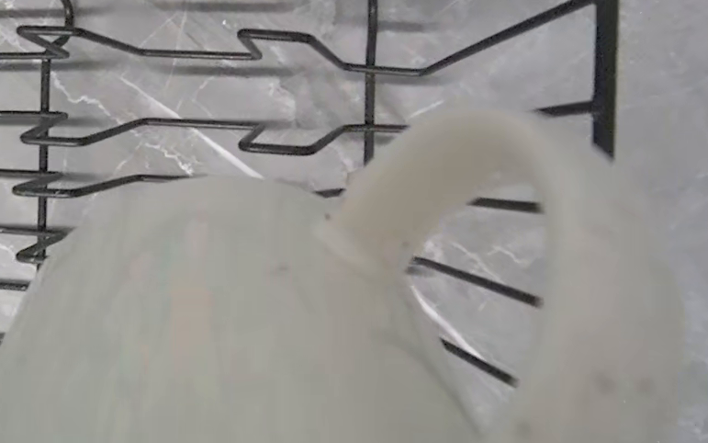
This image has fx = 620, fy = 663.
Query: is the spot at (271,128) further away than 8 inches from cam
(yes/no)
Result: Yes.
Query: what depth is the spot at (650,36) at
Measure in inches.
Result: 11.3
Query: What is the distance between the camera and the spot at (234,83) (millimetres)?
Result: 276
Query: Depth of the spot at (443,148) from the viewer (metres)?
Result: 0.078
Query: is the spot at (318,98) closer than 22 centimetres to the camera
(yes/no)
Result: No.
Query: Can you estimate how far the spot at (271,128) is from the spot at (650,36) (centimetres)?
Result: 15.8
